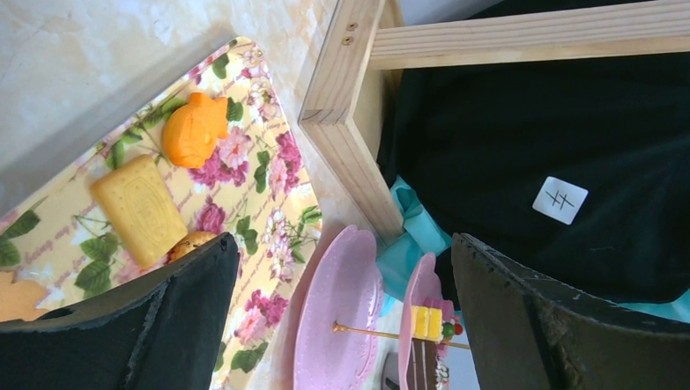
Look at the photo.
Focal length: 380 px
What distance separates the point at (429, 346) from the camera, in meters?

0.388

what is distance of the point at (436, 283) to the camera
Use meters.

0.513

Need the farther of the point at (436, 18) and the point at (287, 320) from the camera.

point at (436, 18)

